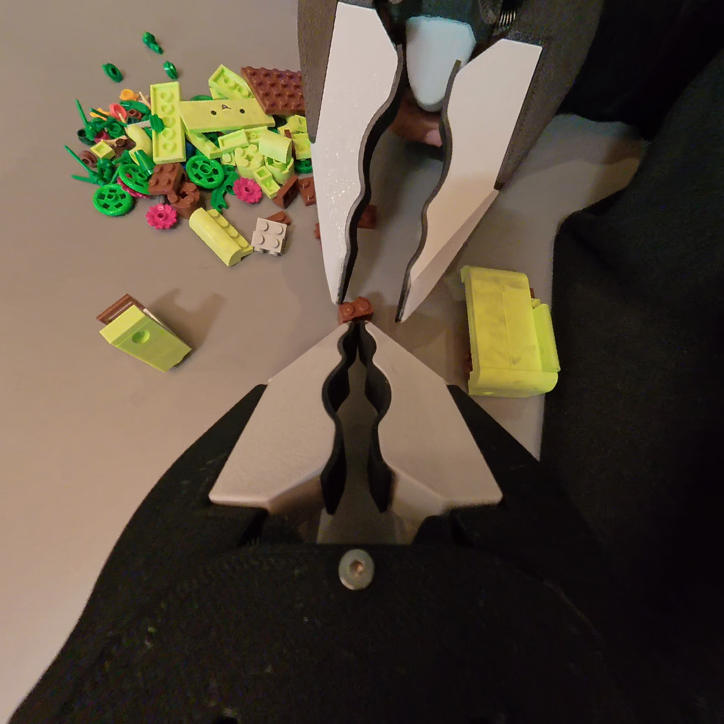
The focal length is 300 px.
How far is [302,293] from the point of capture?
0.166 metres

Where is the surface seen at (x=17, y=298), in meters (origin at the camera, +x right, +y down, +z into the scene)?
(-0.168, -0.031, 0.148)

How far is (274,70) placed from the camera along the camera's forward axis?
0.596ft

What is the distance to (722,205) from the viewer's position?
0.432 feet

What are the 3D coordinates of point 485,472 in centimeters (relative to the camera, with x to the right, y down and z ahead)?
(2.9, 2.6, 7.1)

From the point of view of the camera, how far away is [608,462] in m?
0.132

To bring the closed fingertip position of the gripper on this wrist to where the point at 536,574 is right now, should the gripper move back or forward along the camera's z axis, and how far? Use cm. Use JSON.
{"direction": "back", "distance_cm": 10.0}

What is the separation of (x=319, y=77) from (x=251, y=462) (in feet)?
0.431

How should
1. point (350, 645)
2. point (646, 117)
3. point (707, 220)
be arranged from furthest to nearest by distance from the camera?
point (646, 117) → point (707, 220) → point (350, 645)

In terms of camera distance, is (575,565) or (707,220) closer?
(575,565)

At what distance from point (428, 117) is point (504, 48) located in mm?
55

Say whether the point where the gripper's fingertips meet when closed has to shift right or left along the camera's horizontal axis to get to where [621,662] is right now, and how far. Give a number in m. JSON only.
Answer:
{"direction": "right", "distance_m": 0.037}

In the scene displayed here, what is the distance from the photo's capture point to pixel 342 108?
0.111 metres

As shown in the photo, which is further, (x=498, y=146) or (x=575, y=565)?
(x=498, y=146)

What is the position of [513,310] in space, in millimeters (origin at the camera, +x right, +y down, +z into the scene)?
(75, -25, 149)

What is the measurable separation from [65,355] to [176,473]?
128 mm

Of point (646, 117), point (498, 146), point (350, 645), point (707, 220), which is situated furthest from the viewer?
point (646, 117)

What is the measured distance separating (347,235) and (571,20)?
9.4 cm

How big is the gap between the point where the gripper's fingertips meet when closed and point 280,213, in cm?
8.5

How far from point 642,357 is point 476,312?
79 millimetres

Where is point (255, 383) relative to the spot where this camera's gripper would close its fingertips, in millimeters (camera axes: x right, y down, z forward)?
(-54, 25, 0)

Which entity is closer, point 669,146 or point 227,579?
point 227,579

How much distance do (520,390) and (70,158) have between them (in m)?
0.271

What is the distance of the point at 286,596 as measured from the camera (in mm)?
47

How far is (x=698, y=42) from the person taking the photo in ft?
0.587

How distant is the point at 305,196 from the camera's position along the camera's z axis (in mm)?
177

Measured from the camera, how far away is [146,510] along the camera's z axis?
0.204 feet
